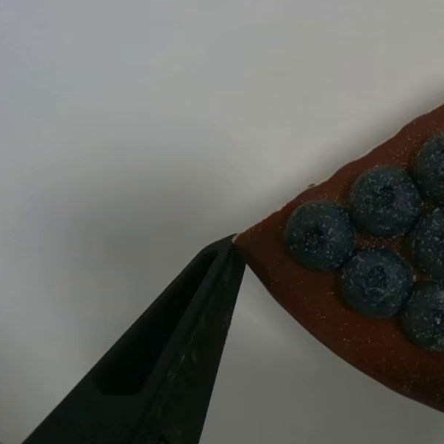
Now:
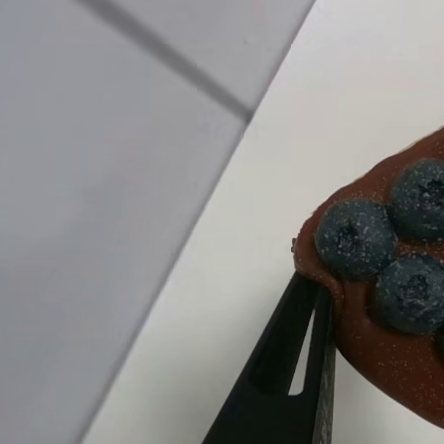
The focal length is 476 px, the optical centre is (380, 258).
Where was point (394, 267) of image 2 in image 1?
moved
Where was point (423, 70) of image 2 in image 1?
out of view
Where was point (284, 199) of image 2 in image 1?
out of view
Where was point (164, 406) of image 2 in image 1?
out of view
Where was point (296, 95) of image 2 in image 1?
out of view
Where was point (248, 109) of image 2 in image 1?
out of view
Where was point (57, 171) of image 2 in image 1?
out of view
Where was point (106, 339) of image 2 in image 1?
out of view
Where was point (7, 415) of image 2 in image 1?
out of view
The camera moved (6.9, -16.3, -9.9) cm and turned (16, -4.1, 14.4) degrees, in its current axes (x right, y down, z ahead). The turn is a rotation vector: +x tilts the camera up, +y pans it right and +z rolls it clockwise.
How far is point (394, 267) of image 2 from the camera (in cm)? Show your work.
Same point in image 1: it moved, so can't triangulate
Estimated depth ≈ 9.3 cm
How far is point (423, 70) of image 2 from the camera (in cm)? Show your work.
Same point in image 1: out of view, so can't triangulate
Estimated depth ≈ 26.5 cm
